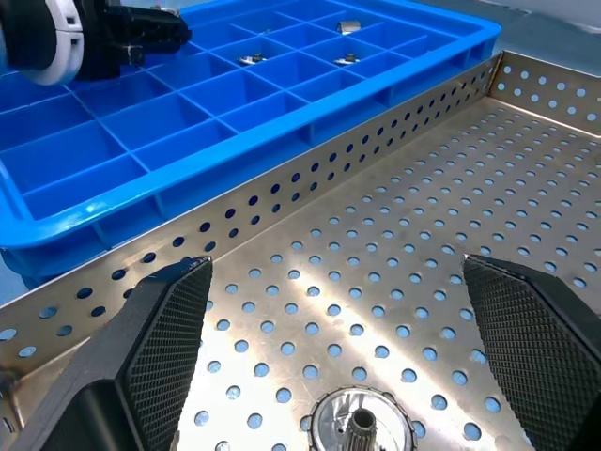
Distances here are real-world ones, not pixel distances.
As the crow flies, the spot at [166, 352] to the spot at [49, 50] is 23.3 cm.
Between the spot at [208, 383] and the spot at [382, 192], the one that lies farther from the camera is the spot at [382, 192].
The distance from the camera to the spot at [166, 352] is 7.1 cm.
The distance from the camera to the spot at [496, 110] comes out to 33.9 cm.
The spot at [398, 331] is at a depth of 18.8 cm.
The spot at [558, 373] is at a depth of 6.6 cm.
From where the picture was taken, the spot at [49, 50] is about 22.0 cm away.
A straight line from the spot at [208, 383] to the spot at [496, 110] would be 33.4 cm long.
